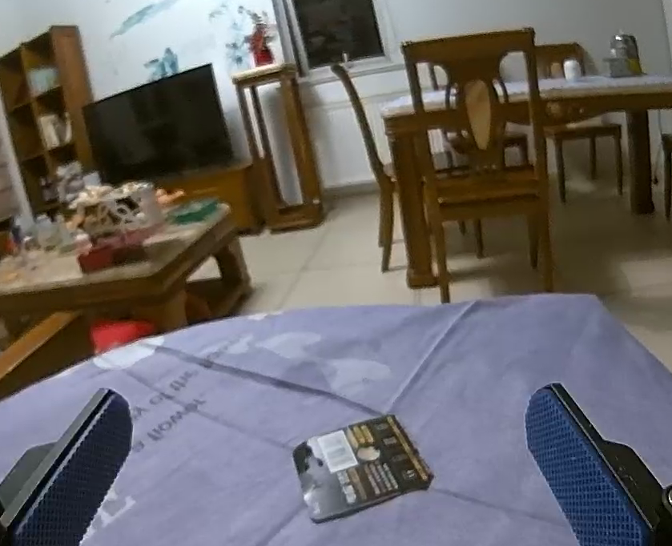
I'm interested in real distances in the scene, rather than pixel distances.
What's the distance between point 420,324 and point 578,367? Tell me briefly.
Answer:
Straight-line distance, point 420,324 to point 578,367: 12 centimeters.
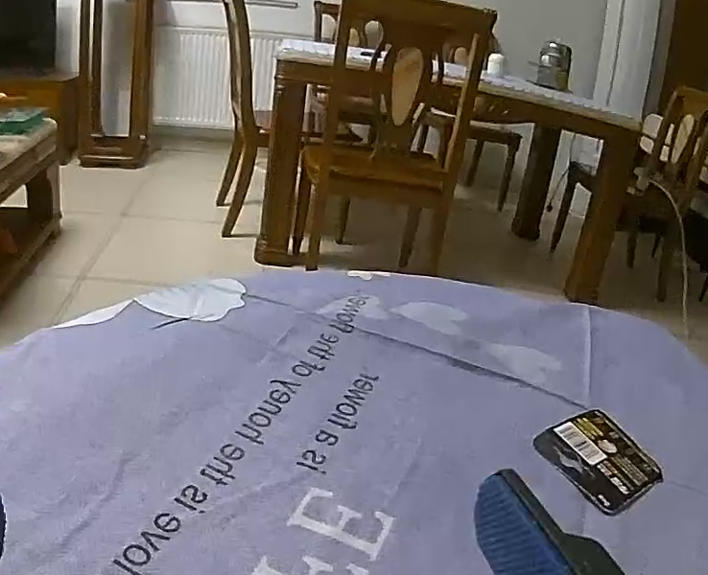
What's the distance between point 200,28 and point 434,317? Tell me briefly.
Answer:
Straight-line distance, point 200,28 to point 434,317: 334 centimeters.
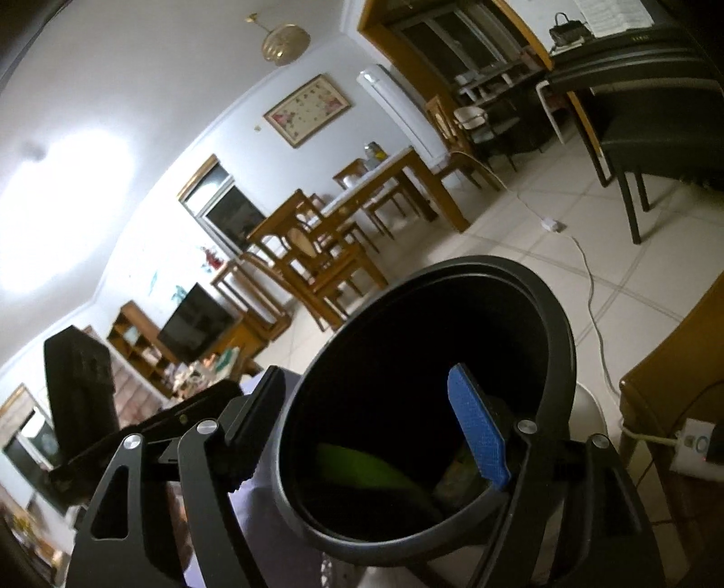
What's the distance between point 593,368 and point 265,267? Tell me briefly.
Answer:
Straight-line distance, point 593,368 to point 265,267: 233 centimeters.
